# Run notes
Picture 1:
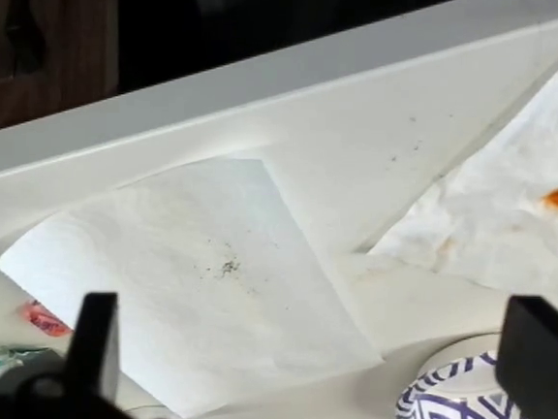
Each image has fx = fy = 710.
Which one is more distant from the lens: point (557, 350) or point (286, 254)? point (286, 254)
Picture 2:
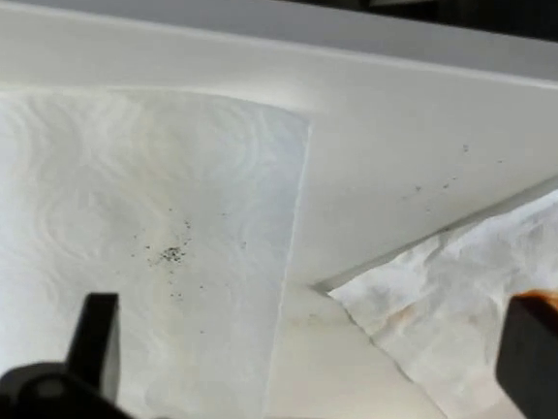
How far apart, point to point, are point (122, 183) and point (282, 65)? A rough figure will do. ~93 millimeters
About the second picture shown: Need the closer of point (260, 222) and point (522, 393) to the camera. point (522, 393)
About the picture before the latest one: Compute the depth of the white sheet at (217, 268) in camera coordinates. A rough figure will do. ~466 millimeters
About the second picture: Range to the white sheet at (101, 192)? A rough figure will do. ~335 millimeters
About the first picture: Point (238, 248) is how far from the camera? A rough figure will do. ~453 millimeters
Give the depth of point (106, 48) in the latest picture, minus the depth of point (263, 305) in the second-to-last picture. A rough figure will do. -220 millimeters
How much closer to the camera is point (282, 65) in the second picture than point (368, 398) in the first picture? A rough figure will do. 338 millimeters
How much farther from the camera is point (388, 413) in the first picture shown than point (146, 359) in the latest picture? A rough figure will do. 238 millimeters
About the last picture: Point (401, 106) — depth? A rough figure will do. ~323 millimeters
